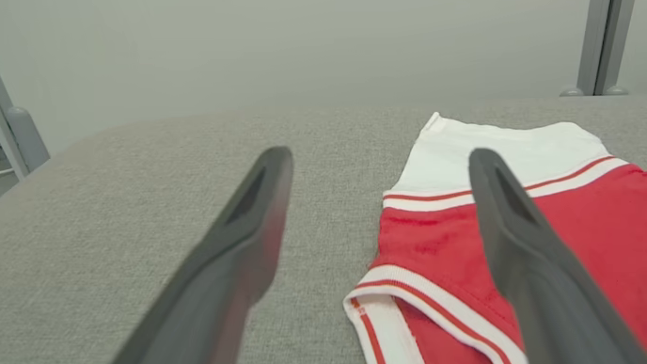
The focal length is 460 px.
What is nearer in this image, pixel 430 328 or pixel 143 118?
pixel 430 328

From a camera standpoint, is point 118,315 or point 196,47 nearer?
point 118,315

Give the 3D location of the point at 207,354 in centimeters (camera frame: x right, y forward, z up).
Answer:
(-1.6, 6.9, -2.4)

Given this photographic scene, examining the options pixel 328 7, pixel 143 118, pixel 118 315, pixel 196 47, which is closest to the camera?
pixel 118 315

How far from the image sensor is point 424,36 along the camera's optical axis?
0.687 m

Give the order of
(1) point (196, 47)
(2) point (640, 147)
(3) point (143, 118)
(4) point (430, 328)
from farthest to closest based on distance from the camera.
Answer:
1. (3) point (143, 118)
2. (1) point (196, 47)
3. (2) point (640, 147)
4. (4) point (430, 328)

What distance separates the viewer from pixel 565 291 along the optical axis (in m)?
0.067

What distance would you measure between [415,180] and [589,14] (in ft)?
1.684

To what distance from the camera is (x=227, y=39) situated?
759 millimetres

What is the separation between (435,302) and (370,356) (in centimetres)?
4.0

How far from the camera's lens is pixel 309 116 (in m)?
0.456

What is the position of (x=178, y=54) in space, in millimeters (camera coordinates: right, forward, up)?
(-242, 795, 218)

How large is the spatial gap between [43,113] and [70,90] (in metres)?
0.089

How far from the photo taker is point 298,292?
26.0 centimetres

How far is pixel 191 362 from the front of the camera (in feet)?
0.221

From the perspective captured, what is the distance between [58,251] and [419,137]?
0.266 metres

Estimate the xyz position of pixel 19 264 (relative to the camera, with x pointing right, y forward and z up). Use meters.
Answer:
(-0.194, 0.329, -0.052)

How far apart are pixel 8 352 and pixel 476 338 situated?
0.237 m

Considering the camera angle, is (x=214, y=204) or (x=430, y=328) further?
(x=214, y=204)

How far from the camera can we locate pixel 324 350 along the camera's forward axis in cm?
22.9

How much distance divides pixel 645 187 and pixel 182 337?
0.284m

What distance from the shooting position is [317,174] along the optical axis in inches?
13.92

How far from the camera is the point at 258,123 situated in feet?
1.506
